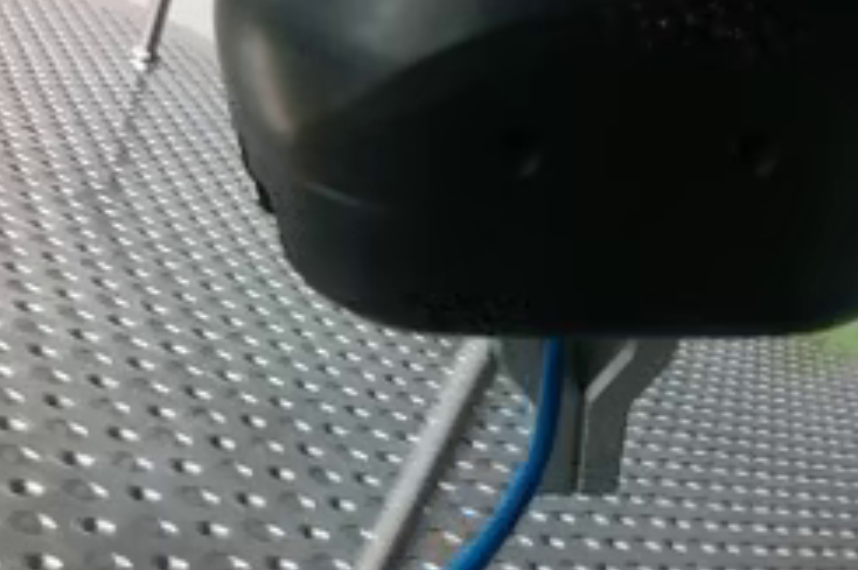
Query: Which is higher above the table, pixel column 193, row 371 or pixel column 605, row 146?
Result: Pixel column 605, row 146.
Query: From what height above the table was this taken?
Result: 15.4 cm.
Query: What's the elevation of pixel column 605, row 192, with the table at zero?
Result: 14.1 cm.
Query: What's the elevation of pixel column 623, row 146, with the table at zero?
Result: 14.5 cm.
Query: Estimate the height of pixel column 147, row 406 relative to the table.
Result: 0.0 cm.
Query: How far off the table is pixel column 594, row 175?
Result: 14.2 cm.
